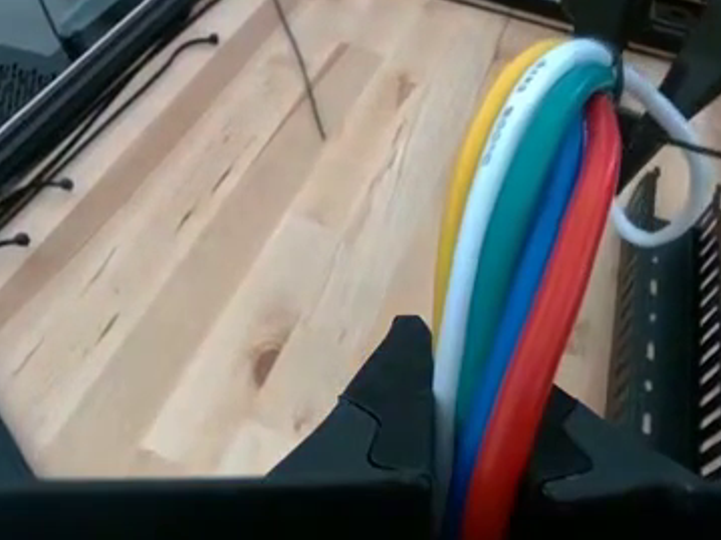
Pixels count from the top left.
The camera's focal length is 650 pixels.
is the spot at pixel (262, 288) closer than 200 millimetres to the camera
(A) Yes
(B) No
B
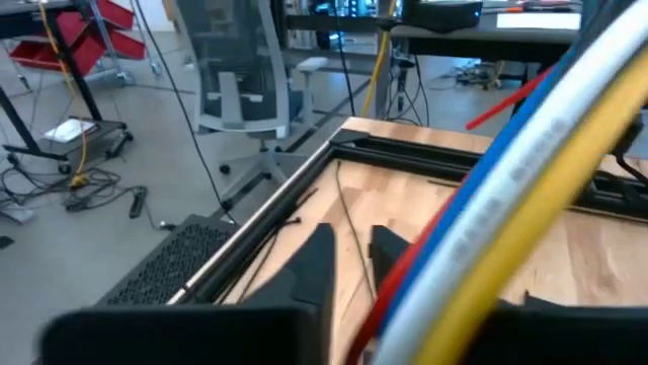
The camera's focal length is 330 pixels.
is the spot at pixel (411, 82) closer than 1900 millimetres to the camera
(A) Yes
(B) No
B
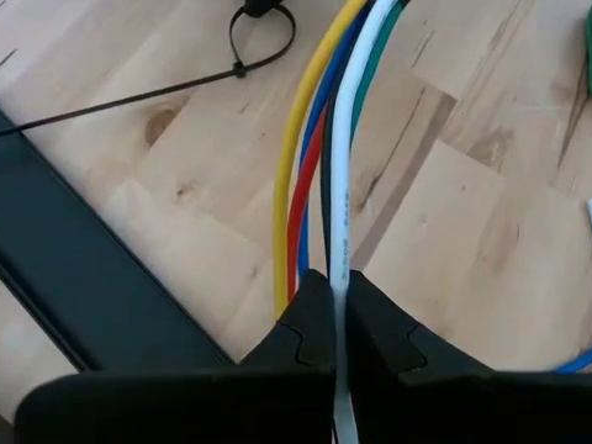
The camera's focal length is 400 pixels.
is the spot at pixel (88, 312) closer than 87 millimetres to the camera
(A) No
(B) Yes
A
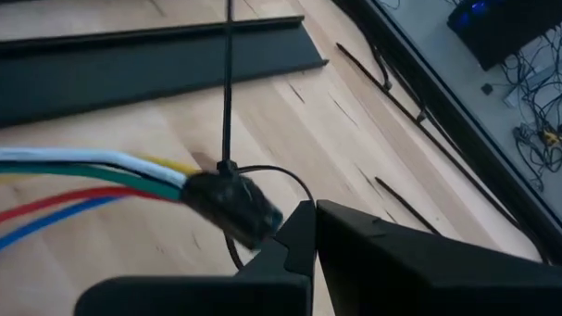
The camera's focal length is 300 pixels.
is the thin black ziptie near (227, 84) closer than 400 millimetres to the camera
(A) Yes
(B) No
A
